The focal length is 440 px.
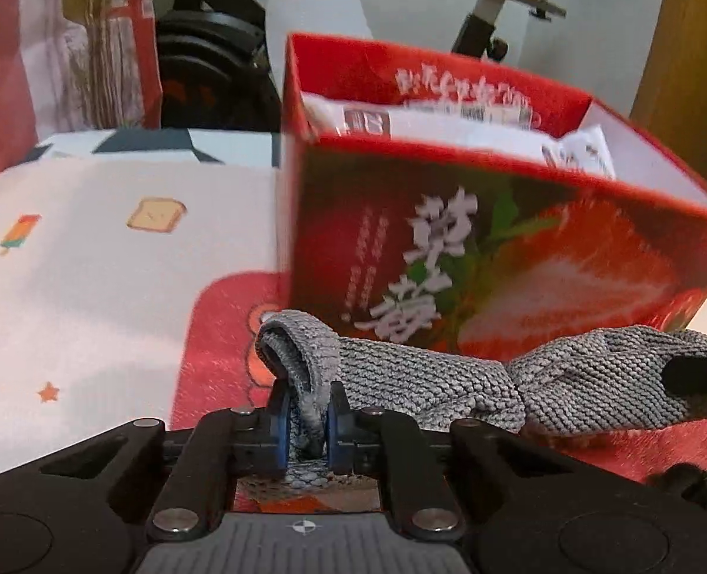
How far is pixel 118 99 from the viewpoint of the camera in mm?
562

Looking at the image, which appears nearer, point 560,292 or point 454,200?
point 454,200

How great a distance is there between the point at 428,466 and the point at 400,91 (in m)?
0.341

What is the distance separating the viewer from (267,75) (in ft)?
2.556

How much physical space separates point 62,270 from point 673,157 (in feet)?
1.551

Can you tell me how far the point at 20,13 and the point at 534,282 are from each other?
0.514 meters

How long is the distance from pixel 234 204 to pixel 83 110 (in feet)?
1.143

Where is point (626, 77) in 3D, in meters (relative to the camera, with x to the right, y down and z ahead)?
(0.539, -0.396, 0.661)

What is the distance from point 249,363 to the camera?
229 mm

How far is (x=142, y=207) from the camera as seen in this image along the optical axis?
317 mm

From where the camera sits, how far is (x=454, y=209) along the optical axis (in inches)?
6.87

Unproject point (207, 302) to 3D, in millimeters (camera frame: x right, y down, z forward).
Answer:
(-88, 9, 256)

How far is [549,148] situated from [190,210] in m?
0.294

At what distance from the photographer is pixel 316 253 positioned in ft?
0.597

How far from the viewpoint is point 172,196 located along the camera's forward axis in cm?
33.5

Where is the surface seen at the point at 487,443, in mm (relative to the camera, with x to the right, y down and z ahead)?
(30, 34, 89)

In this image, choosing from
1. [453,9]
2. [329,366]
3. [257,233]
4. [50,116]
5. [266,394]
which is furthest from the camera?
[453,9]

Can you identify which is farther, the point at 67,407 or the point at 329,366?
the point at 67,407

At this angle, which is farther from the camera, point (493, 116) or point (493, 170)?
point (493, 116)

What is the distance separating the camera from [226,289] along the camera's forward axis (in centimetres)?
26.7

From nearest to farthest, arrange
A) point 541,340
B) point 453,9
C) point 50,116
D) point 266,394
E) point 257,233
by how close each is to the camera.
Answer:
1. point 266,394
2. point 541,340
3. point 257,233
4. point 50,116
5. point 453,9

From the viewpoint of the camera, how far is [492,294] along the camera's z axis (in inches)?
8.32

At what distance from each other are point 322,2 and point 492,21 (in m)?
0.370
